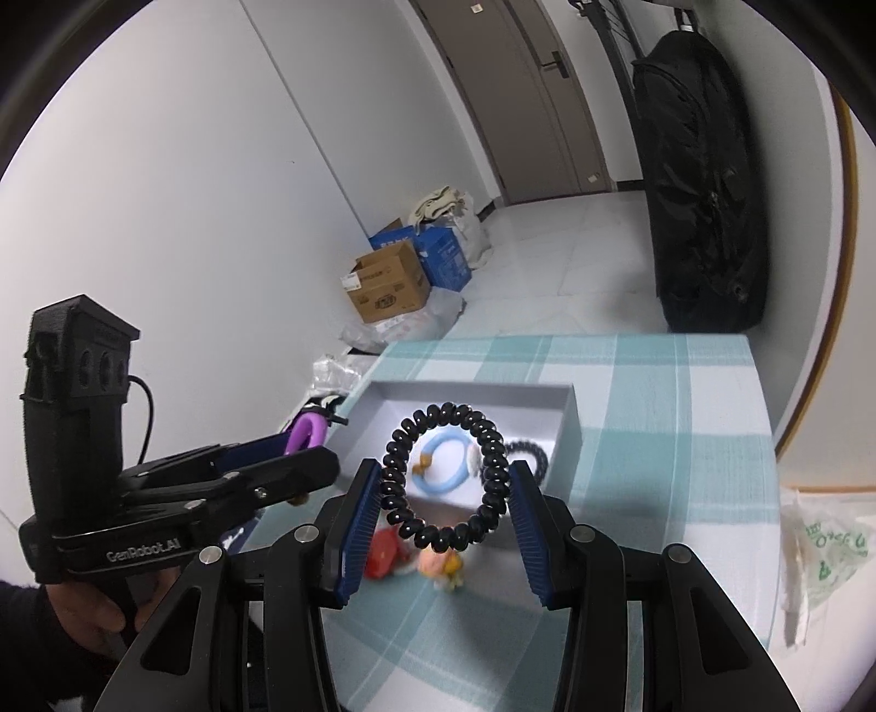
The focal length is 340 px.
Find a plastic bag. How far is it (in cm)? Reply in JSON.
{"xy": [430, 322], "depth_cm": 121.0}
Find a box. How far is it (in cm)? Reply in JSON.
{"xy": [387, 282], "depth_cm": 117.2}
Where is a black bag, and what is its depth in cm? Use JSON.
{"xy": [704, 191], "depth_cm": 25.1}
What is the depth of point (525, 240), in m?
1.71
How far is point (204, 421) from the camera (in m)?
0.86
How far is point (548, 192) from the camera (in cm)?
216.5
